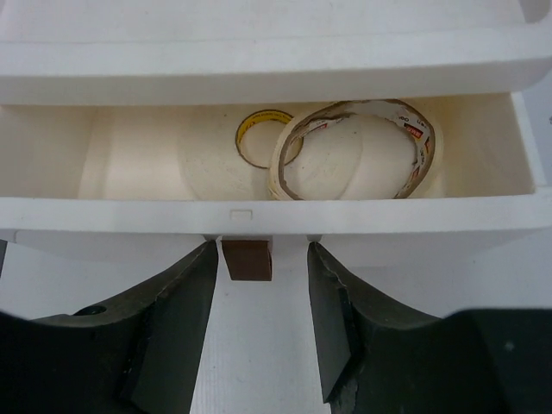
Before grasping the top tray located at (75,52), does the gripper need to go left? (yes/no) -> yes
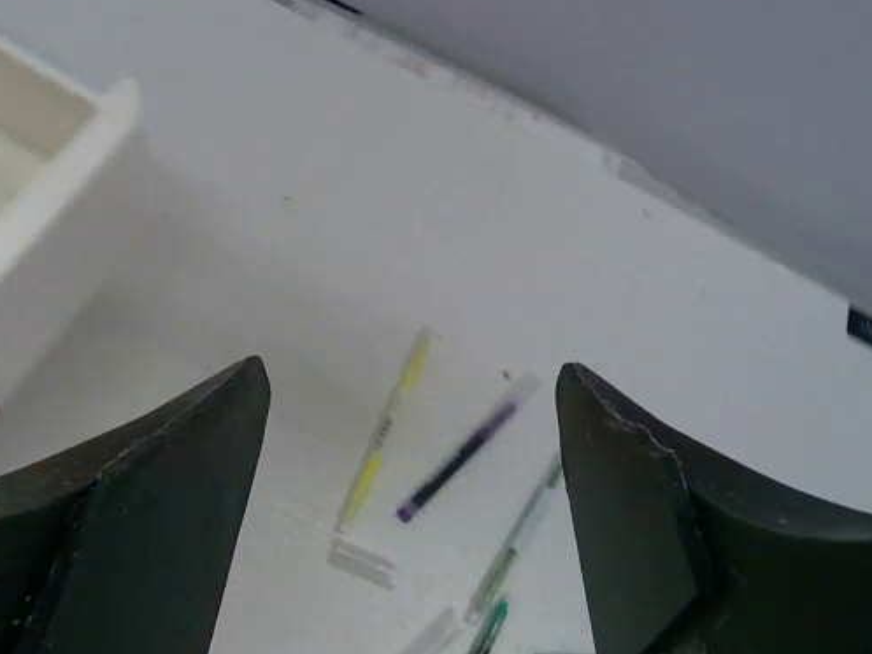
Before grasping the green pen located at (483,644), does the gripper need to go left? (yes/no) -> no
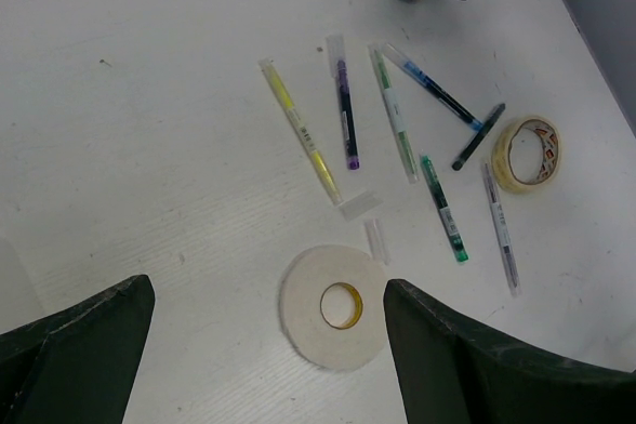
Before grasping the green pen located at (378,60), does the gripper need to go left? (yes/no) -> no
